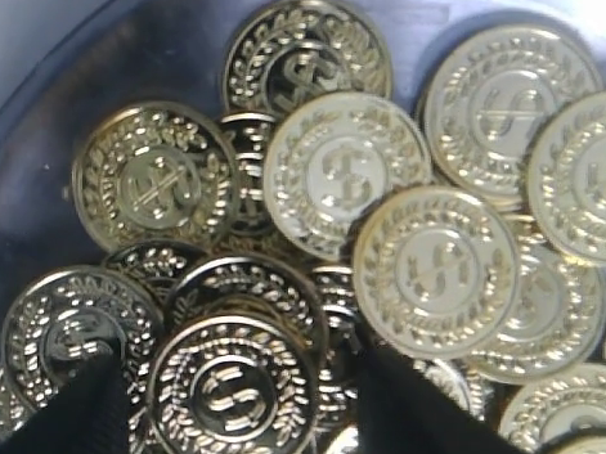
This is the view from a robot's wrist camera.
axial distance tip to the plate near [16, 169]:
0.9 in
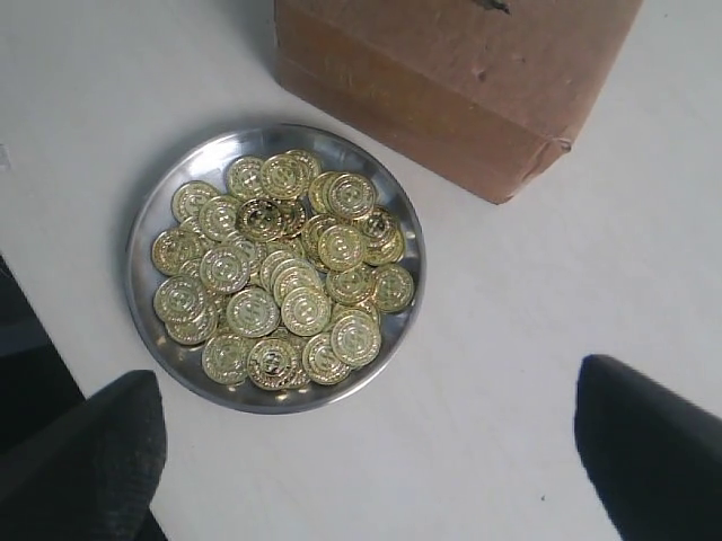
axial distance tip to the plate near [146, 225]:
10.6 in
